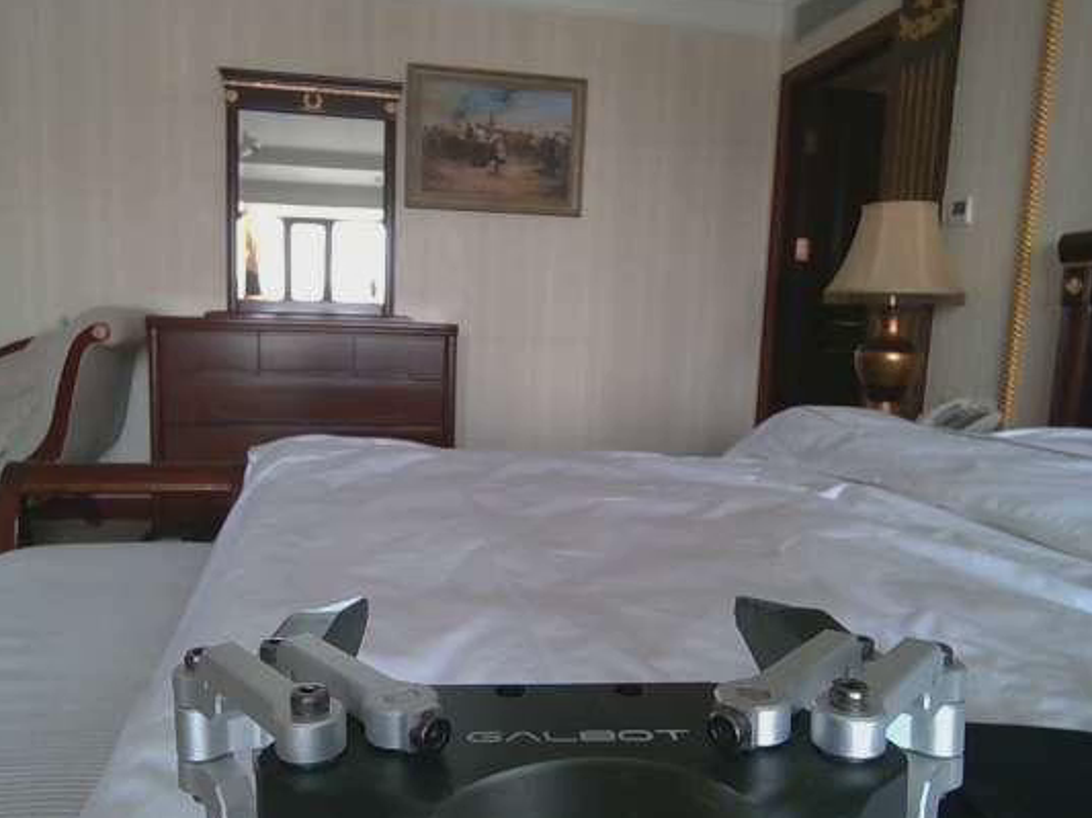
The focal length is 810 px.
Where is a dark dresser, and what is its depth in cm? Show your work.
Position in the image: (234, 382)
Edges: (149, 388), (452, 392)
Apparent size = √((452 − 149)² + (392 − 388)²) = 303 px
Physical size ≈ 113.6 cm
Depth = focal length × physical size / apparent size = 810 × 113.6 / 303 = 303.7 cm
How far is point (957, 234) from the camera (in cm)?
268.0
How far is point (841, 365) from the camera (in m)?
3.807
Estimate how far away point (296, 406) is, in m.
3.110
